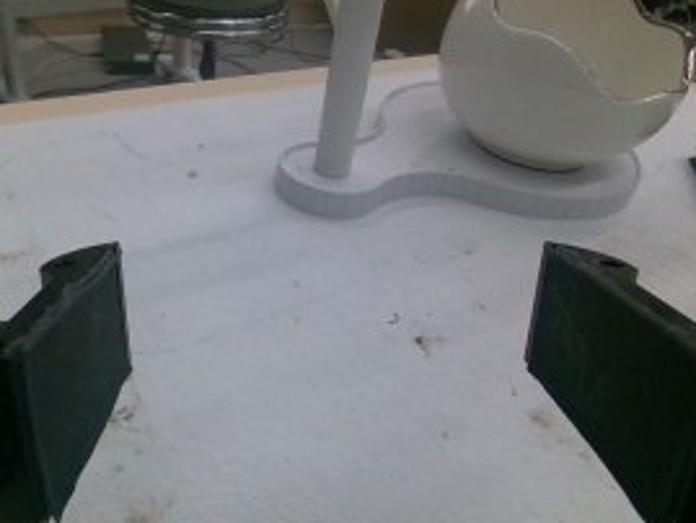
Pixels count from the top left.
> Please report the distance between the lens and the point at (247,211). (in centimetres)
28.3 centimetres
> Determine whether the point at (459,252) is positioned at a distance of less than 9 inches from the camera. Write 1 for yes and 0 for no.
0
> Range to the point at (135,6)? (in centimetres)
99.8 centimetres
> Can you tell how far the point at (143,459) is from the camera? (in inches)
6.5 inches
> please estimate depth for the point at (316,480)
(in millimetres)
174 millimetres
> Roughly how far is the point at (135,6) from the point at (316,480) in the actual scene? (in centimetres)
105.5 centimetres
